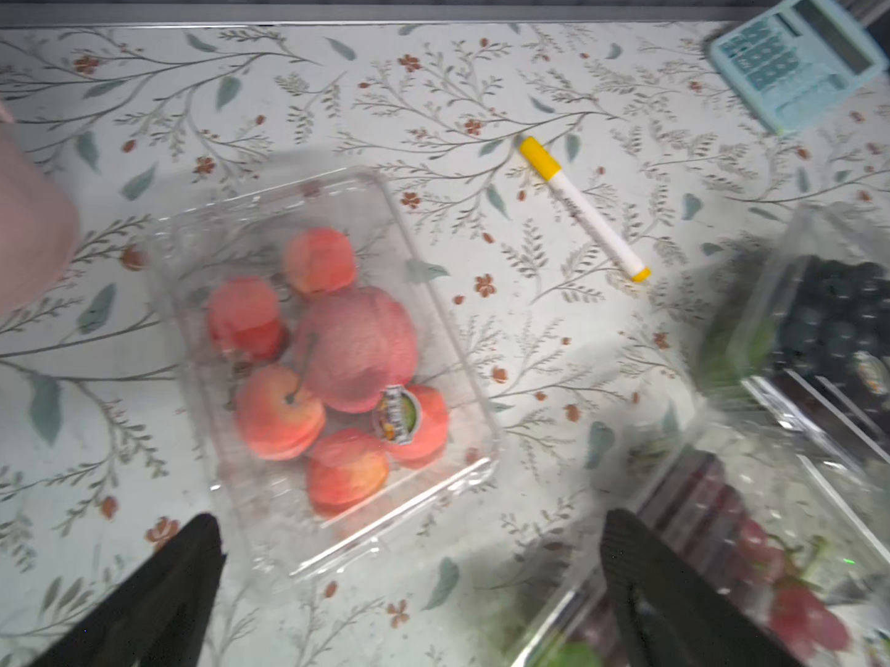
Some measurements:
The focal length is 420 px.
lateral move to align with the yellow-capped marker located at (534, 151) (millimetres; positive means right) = 102
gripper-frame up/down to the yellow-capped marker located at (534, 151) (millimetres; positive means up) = 33
